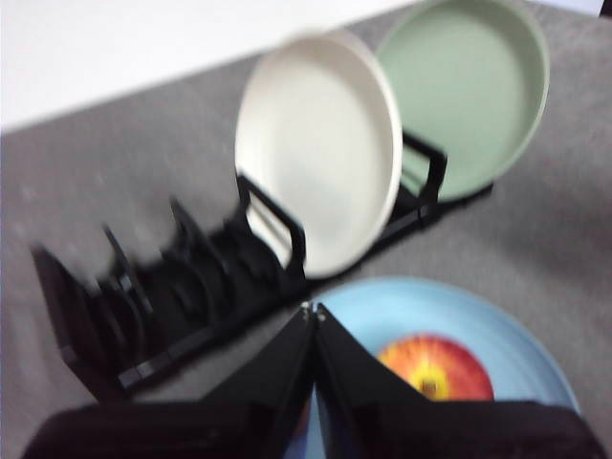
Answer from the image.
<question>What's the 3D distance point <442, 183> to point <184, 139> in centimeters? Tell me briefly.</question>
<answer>I get 35.3 cm.</answer>
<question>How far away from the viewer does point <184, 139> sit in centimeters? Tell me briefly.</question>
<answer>It's 58.3 cm away.</answer>
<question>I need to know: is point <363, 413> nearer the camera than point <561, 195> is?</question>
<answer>yes</answer>
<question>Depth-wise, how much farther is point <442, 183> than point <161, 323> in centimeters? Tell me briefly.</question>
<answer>Roughly 5.9 cm.</answer>
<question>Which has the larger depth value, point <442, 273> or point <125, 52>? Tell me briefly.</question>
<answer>Point <125, 52> lies farther out.</answer>
